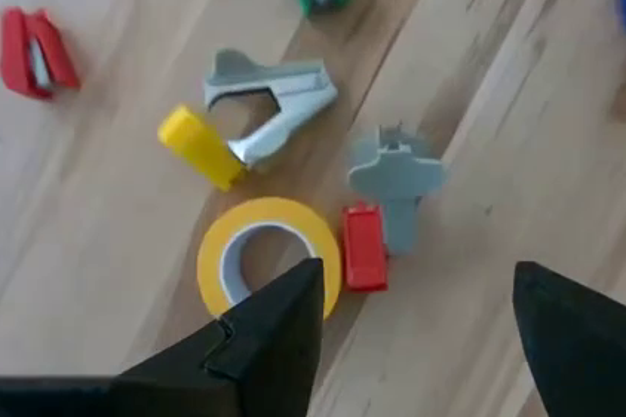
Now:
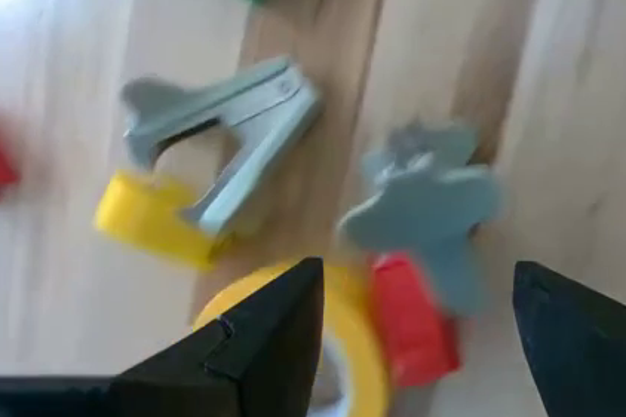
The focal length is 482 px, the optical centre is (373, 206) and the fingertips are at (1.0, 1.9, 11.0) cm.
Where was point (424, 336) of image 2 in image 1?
[373, 261]
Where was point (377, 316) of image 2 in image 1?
[343, 243]
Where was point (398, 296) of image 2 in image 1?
[360, 234]
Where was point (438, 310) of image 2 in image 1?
[385, 247]
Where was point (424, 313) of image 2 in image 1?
[377, 249]
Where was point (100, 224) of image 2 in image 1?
[162, 138]
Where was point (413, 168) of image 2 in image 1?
[400, 150]
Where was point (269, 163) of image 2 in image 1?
[296, 127]
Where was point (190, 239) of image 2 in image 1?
[225, 164]
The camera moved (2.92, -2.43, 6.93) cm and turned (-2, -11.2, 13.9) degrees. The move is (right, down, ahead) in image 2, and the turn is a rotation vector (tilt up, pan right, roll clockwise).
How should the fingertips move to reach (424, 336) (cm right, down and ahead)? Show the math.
Match in image 1: (373, 261)
Lens distortion: small
Without the rotation = (373, 261) rotated by (2, 11.2, -13.9) degrees = (479, 232)
Parallax in y = 232 - 336 = -104 px
Pixels from centre = 232 - 206 = 26 px
Depth = (focal length * move down - pixels from centre * move ahead) / parallax = (482 * (-2.43) - 26 * 6.93) / (-104) = (-1171.26 - 180.18) / (-104) = -1351.44 / (-104) = 13.0 cm
Right of the camera = (x - centre x) * depth / focal length = (424 - 373) * 13.0 / 482 = 1.4 cm
Down from the camera = (y - centre y) * depth / focal length = (336 - 206) * 13.0 / 482 = 3.5 cm
From the fingertips = (right, down, depth) - fingertips = (1.4, 3.5, 13.0) - (1.0, 1.9, 11.0) = (0.4, 1.6, 2.0) cm
Would closing now pinch that exact spot? no
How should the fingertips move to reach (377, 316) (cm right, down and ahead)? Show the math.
Match in image 1: (343, 243)
Lens distortion: small
Without the rotation = (343, 243) rotated by (2, 11.2, -13.9) degrees = (445, 221)
Parallax in y = 221 - 316 = -95 px
Pixels from centre = 221 - 206 = 15 px
Depth = (focal length * move down - pixels from centre * move ahead) / parallax = (482 * (-2.43) - 15 * 6.93) / (-95) = (-1171.26 - 103.95) / (-95) = -1275.21 / (-95) = 13.4 cm
Right of the camera = (x - centre x) * depth / focal length = (377 - 373) * 13.4 / 482 = 0.1 cm
Down from the camera = (y - centre y) * depth / focal length = (316 - 206) * 13.4 / 482 = 3.1 cm
From the fingertips = (right, down, depth) - fingertips = (0.1, 3.1, 13.4) - (1.0, 1.9, 11.0) = (-0.9, 1.2, 2.4) cm
Would closing now pinch that exact spot? no
